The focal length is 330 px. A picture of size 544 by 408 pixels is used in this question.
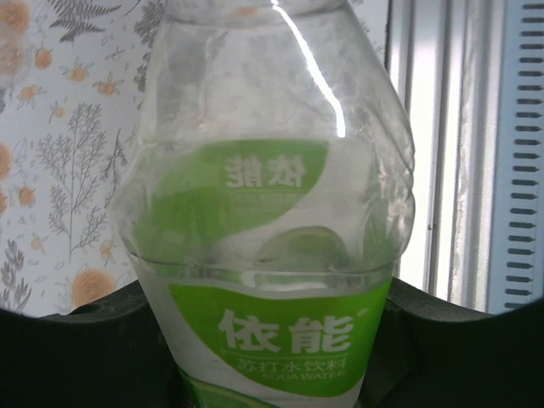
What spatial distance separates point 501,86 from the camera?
0.888ft

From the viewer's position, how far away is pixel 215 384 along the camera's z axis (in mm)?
75

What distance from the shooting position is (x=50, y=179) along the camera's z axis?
32.6 cm

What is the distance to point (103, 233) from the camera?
0.317 metres

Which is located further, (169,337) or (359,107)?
(359,107)

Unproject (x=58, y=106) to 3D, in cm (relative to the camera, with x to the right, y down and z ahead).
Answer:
(-20.9, -9.7, 32.8)

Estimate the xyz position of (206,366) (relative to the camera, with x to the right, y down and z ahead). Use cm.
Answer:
(-1.4, 3.6, 7.3)

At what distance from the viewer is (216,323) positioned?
0.066 meters

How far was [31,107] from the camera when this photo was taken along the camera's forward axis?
0.332 m

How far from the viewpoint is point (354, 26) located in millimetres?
295

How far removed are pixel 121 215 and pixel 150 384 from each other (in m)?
0.267

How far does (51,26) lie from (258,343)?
0.400m

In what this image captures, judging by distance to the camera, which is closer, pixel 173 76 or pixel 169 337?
pixel 169 337

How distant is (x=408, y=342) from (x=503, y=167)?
0.880 ft

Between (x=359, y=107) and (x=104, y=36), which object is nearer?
(x=359, y=107)

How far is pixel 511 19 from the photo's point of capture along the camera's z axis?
271mm

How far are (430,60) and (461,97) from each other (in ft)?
0.132

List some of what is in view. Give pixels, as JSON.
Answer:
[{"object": "green-tinted bottle", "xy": [264, 256]}]
